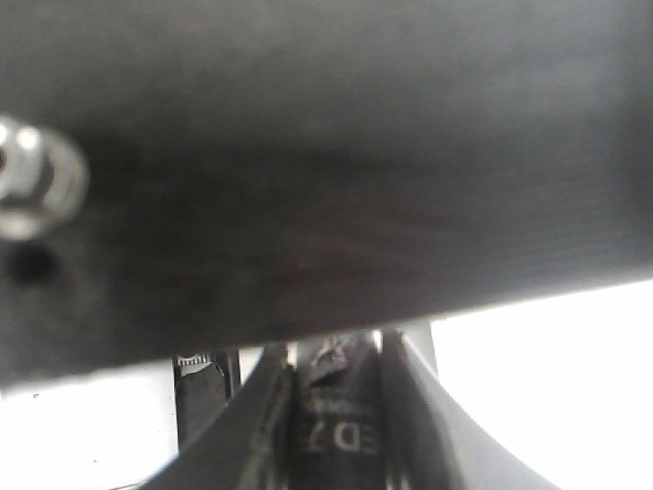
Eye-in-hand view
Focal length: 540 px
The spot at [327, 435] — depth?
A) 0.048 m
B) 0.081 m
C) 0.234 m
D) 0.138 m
B
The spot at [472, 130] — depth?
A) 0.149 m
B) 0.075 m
B
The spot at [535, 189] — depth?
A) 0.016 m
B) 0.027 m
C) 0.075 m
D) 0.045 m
C
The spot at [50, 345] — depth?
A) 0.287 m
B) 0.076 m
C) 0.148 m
B
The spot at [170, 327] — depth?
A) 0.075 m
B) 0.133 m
A
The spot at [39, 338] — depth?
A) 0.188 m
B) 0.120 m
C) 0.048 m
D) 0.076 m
D
